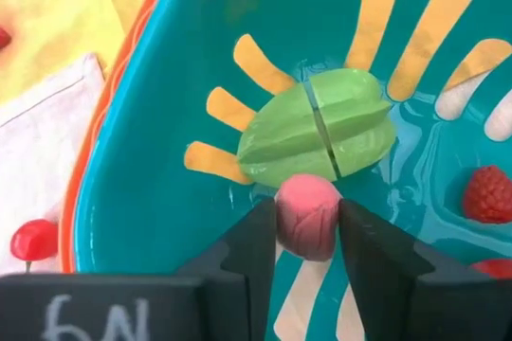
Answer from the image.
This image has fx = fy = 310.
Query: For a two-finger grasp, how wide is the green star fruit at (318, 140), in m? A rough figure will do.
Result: ~0.05 m.
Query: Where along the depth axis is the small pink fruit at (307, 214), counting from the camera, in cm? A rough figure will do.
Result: ~10 cm.
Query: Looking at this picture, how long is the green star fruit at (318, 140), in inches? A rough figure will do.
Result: ~3 in.
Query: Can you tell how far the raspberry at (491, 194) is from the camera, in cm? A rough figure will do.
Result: ~15 cm.
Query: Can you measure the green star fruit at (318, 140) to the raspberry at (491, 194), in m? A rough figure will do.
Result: ~0.09 m.
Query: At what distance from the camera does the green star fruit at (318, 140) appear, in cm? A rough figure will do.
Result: ~14 cm.
